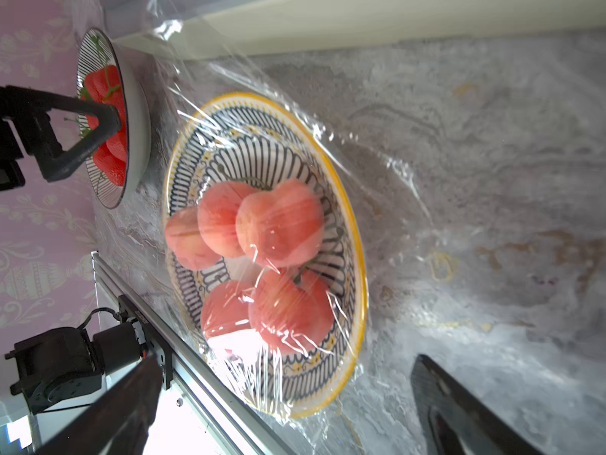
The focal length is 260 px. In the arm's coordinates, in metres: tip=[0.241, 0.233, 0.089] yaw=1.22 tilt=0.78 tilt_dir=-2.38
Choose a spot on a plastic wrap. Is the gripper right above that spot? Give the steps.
Plastic wrap: at (486, 161)
Spot straight below the gripper: (347, 319)
Offset right in the picture ≈ 0.047 m
Offset up in the picture ≈ 0.073 m
Picture right, in the arm's axes = (cos(yaw), sin(yaw)) = (cos(1.22), sin(1.22)) = (0.344, 0.939)
Picture up, in the arm's axes = (-sin(yaw), cos(yaw)) = (-0.939, 0.344)
Move = offset right · picture right + offset up · picture up = 0.047 · (0.344, 0.939) + 0.073 · (-0.939, 0.344) = (-0.052, 0.069) m
New position = tip + move = (0.241, 0.233) + (-0.052, 0.069) = (0.189, 0.302) m
Length of the move = √((-0.052)² + 0.069²) = 0.086 m
Lined up (within 0.02 m)? 0.086 ≥ 0.02, so no
